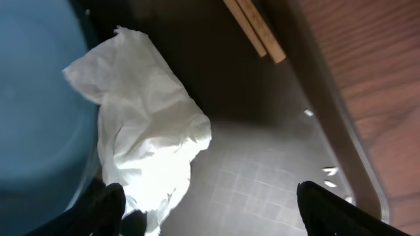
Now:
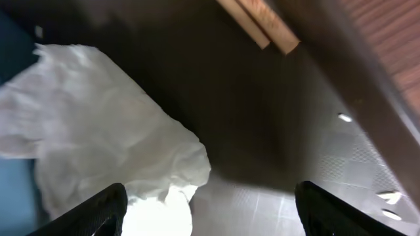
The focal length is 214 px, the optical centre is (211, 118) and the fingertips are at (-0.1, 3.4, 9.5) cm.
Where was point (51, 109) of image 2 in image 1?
[116, 72]
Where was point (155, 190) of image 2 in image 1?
[172, 145]
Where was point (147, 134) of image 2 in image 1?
[172, 102]
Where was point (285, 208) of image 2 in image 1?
[260, 175]
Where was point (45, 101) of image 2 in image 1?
[113, 65]
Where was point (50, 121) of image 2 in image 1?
[114, 80]
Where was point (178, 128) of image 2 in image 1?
[193, 104]
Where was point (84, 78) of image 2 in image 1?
[138, 55]
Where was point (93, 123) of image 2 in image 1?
[139, 87]
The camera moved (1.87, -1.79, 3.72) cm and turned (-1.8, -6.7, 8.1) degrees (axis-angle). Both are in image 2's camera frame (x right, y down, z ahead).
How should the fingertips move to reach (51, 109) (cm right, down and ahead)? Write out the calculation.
Same point in image 1: (116, 72)
Lens distortion: small
With the camera's turn undone = (116, 72) rotated by (1.8, 6.7, -8.1) degrees = (138, 79)
Disparity in x = 138 - 51 = 87 px
Pixels from centre = 138 - 211 = -73 px
Depth = (focal length * move right - pixels from centre * move ahead) / disparity = (214 * 1.87 - (-73) * 3.72) / 87 = (400.18 - (-271.56)) / 87 = 671.74 / 87 = 7.7 cm
Right of the camera = (x - centre x) * depth / focal length = (51 - 211) * 7.7 / 214 = -5.8 cm
Down from the camera = (y - centre y) * depth / focal length = (109 - 118) * 7.7 / 214 = -0.3 cm
From the fingertips = (right, down, depth) - fingertips = (-5.8, -0.3, 7.7) - (-0.1, 3.4, 9.5) = (-5.7, -3.7, -1.8) cm
Between the fingers? no
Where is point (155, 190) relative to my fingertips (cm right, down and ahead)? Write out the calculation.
Same point in image 1: (172, 145)
Lens distortion: small
With the camera's turn undone = (172, 145) rotated by (1.8, 6.7, -8.1) degrees = (201, 141)
Disparity in y = 141 - 190 = -49 px
Pixels from centre = 141 - 118 = 23 px
Depth = (focal length * move down - pixels from centre * move ahead) / disparity = (214 * (-1.79) - 23 * 3.72) / (-49) = (-383.06 - 85.56) / (-49) = -468.62 / (-49) = 9.6 cm
Right of the camera = (x - centre x) * depth / focal length = (155 - 211) * 9.6 / 214 = -2.5 cm
Down from the camera = (y - centre y) * depth / focal length = (190 - 118) * 9.6 / 214 = 3.2 cm
From the fingertips = (right, down, depth) - fingertips = (-2.5, 3.2, 9.6) - (-0.1, 3.4, 9.5) = (-2.4, -0.2, 0.1) cm
Between the fingers? maybe
